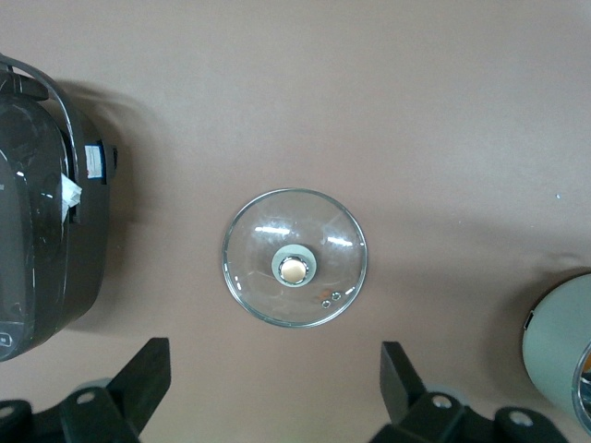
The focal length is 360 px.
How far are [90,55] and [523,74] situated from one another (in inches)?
26.12

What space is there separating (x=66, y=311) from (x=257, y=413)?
372 mm

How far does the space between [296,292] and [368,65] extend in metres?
0.379

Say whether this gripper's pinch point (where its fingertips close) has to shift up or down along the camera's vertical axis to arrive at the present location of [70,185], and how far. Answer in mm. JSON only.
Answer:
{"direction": "up", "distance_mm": 112}

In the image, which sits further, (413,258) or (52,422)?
(413,258)

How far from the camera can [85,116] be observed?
492 millimetres

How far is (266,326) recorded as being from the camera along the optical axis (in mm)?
623

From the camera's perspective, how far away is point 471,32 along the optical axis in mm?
531

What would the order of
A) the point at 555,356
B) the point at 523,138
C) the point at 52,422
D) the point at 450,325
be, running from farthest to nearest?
the point at 450,325, the point at 523,138, the point at 555,356, the point at 52,422

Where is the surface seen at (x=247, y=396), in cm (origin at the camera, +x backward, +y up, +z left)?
(-64.8, -31.1, 9.2)

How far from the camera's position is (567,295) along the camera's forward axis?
0.543 metres

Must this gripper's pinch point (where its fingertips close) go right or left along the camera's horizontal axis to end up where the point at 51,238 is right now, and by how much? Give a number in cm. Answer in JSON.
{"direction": "left", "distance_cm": 29.3}

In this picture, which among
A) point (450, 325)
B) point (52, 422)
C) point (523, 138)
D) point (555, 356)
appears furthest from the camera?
point (450, 325)

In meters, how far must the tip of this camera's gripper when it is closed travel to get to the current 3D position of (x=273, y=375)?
0.518

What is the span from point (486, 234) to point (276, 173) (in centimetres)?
35.7

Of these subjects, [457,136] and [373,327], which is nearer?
[457,136]

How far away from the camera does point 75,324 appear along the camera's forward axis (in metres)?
0.631

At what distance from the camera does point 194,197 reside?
586mm

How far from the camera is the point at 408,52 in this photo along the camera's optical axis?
0.538m

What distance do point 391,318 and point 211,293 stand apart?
0.312m

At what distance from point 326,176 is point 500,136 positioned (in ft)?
0.913

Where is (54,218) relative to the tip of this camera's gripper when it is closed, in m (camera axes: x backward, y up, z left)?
(-0.270, 0.071, 0.288)

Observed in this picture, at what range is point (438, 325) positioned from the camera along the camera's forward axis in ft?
2.012

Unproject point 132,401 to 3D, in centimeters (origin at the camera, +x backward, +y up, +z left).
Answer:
(-11.8, -5.9, 5.5)

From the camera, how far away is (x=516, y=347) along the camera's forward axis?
61.6 centimetres

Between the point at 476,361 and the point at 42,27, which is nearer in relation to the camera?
the point at 42,27

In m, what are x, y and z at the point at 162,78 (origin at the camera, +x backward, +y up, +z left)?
(-0.553, 0.228, 0.210)
